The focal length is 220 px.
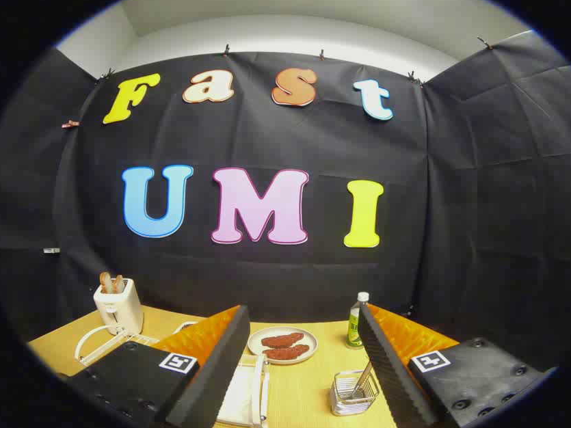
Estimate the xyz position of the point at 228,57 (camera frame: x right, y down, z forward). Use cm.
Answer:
(-30.4, -87.3, 80.3)

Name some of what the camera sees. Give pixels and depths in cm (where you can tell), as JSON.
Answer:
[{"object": "wooden table", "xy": [302, 413]}, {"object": "round plate", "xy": [282, 344], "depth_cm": 51.7}, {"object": "white toaster", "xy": [118, 307]}, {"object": "white cap", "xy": [364, 297], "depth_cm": 50.3}, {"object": "white dish rack", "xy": [259, 394]}, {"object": "small wire basket", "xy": [351, 398]}]

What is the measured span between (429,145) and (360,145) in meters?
0.380

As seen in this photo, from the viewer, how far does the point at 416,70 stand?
2.881 ft

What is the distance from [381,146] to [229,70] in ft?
2.655

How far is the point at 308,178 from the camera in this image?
2.736ft

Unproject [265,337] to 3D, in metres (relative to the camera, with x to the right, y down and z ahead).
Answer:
(-0.068, 0.418, 0.569)

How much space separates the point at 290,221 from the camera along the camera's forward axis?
81.7 centimetres

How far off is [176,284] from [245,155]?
622 mm

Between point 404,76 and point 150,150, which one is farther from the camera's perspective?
point 404,76

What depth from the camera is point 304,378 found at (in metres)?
0.378

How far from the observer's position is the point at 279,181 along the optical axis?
2.689 feet

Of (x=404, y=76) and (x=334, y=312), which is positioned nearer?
(x=334, y=312)

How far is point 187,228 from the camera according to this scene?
774mm

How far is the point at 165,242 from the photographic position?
0.759 m

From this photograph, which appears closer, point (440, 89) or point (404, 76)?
point (440, 89)

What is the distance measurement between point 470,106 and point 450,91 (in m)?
0.159

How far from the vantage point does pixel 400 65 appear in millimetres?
878
